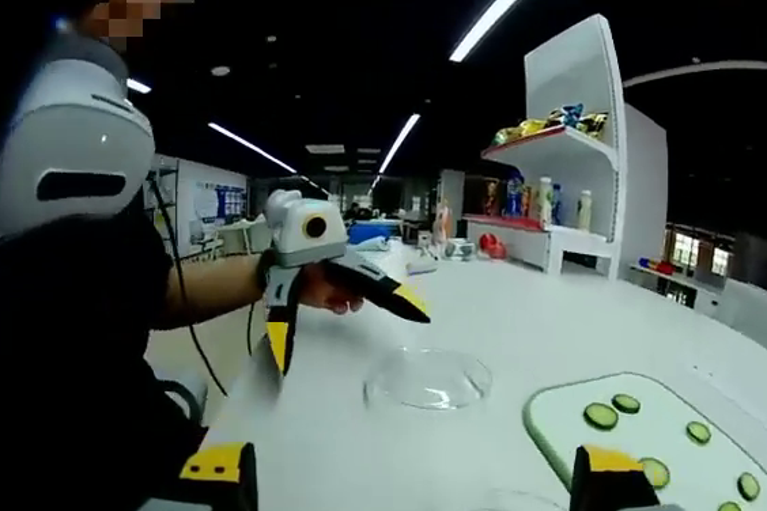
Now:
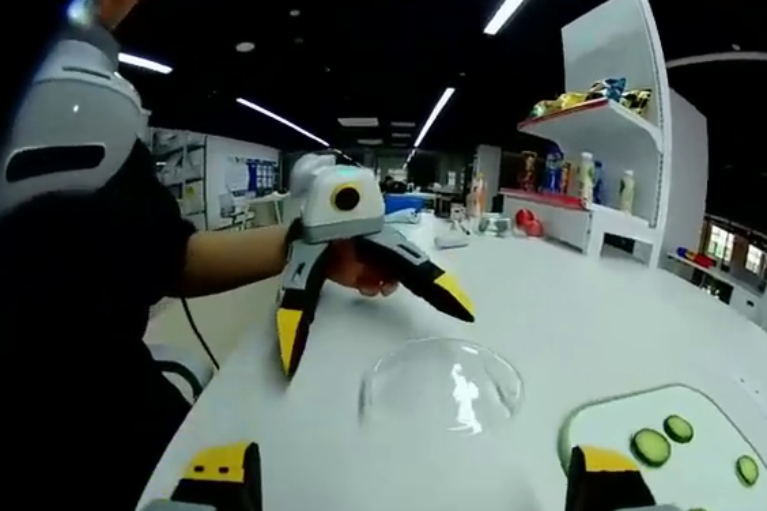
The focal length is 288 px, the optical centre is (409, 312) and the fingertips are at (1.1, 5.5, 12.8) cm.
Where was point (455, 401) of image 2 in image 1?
[434, 391]
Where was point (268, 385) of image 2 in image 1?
[260, 398]
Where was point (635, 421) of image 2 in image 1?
[587, 399]
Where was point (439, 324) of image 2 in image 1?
[407, 333]
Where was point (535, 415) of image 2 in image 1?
[502, 398]
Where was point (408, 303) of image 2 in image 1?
[375, 317]
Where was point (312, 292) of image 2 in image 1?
[291, 310]
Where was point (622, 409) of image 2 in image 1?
[575, 391]
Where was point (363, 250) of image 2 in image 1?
[330, 272]
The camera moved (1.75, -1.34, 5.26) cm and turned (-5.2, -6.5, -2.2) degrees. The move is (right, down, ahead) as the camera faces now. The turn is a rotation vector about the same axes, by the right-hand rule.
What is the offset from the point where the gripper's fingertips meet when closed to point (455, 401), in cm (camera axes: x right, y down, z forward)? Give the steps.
In image 1: (434, 391)
Lens distortion: small
With the camera's turn undone = (434, 391) rotated by (5.2, 6.5, 2.2) degrees = (464, 366)
Parallax in y = 366 - 401 = -35 px
Pixels from centre = 366 - 312 = 54 px
Depth = (focal length * move down - pixels from centre * move ahead) / parallax = (288 * (-1.34) - 54 * 5.26) / (-35) = (-385.92 - 284.04) / (-35) = -669.96 / (-35) = 19.1 cm
Right of the camera: about 3.2 cm
Down from the camera: about 6.2 cm
Offset = (right, down, depth) - fingertips = (3.2, 6.2, 19.1) - (1.1, 5.5, 12.8) = (2.1, 0.7, 6.3) cm
Between the fingers? no
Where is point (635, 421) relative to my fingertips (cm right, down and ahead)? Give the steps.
In image 1: (587, 399)
Lens distortion: too large to triangulate
Depth by eye: about 14.8 cm
Right of the camera: about 16.4 cm
Down from the camera: about 7.9 cm
Offset = (right, down, depth) - fingertips = (16.4, 7.9, 14.8) - (1.1, 5.5, 12.8) = (15.3, 2.4, 2.0) cm
Between the fingers? no
